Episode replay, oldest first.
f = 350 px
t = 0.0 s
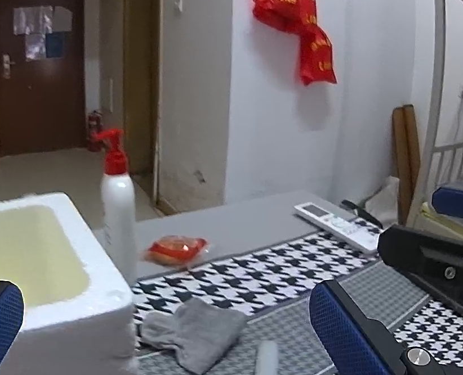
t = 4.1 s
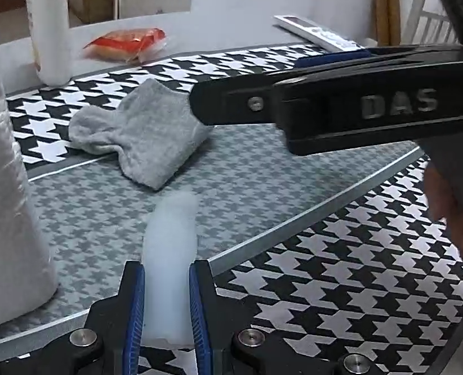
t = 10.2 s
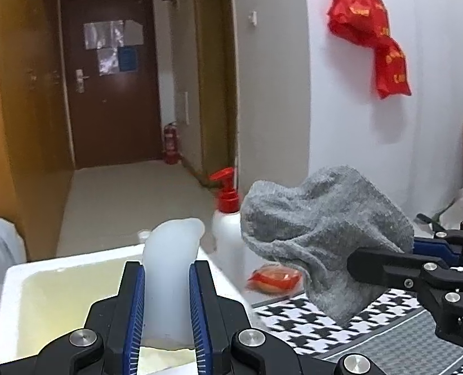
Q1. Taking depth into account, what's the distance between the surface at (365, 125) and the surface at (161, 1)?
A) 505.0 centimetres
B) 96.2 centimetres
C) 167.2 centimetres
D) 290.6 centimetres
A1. D) 290.6 centimetres

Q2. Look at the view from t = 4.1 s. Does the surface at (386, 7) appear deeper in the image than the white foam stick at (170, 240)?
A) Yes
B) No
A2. A) Yes

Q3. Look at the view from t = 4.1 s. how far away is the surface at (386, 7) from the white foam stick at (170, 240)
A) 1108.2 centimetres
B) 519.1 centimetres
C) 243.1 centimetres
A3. C) 243.1 centimetres

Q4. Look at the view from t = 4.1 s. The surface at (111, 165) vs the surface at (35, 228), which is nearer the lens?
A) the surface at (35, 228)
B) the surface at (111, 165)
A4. A) the surface at (35, 228)

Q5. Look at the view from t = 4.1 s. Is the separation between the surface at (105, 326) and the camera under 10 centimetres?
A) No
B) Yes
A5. B) Yes

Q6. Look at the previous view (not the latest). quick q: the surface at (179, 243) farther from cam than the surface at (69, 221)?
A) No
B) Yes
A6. A) No

